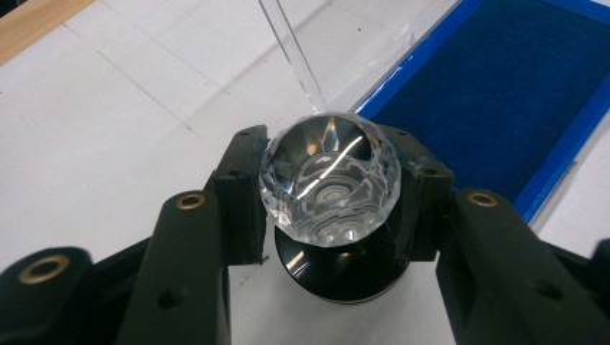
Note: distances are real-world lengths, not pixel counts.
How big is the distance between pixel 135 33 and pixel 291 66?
0.385 ft

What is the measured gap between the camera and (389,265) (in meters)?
0.099

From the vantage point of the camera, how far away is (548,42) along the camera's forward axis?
0.486ft

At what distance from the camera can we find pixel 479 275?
0.204 ft

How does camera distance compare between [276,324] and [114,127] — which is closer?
[276,324]

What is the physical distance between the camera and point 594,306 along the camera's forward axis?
50 millimetres

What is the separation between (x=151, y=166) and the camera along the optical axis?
0.541ft

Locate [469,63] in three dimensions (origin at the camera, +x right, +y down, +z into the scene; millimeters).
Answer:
(79, -52, 149)

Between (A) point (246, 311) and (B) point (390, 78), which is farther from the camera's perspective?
(B) point (390, 78)

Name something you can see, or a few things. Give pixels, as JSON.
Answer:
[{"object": "stamp", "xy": [327, 191]}]

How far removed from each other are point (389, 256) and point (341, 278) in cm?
1.6

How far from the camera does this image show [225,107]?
0.176m

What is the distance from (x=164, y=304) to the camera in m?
0.052

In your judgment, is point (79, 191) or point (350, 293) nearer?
point (350, 293)

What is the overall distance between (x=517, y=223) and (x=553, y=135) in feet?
0.280

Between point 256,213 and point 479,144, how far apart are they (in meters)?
0.100

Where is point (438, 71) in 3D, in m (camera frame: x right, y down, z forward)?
(0.063, -0.049, 0.149)

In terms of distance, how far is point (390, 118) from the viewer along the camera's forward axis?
141 mm
